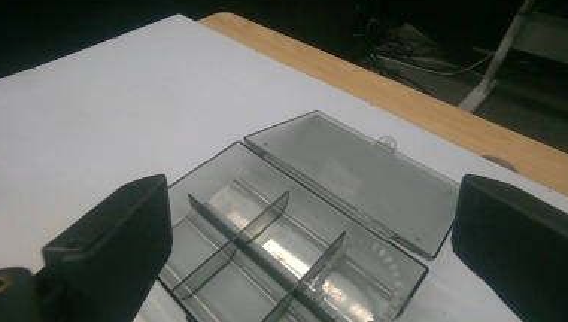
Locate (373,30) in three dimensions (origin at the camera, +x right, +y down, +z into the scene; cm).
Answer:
(52.6, -76.9, 193.8)

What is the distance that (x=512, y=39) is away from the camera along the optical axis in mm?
1386

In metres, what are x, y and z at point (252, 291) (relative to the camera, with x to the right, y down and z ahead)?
(-0.023, 0.098, 0.239)

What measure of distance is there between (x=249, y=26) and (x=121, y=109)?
317mm

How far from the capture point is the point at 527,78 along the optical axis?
1.827m

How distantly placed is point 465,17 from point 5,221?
188.9 cm

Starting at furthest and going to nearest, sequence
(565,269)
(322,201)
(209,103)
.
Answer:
(209,103) > (322,201) > (565,269)

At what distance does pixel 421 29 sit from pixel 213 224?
199.5 centimetres

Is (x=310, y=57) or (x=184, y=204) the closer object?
(x=184, y=204)

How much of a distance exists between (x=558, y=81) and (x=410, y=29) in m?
0.881

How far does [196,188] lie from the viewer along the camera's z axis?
27.6 cm

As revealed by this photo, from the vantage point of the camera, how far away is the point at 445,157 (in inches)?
13.61

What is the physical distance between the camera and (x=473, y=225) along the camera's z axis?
0.277 ft

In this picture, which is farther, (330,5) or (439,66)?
(439,66)

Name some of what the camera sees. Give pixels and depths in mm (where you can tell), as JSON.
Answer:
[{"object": "thin dividers", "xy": [246, 228], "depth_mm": 251}, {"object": "beaded ring", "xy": [367, 286]}]

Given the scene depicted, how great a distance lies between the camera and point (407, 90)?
1.544 feet

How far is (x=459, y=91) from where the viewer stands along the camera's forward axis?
174.6 cm

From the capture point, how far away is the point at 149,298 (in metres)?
0.234
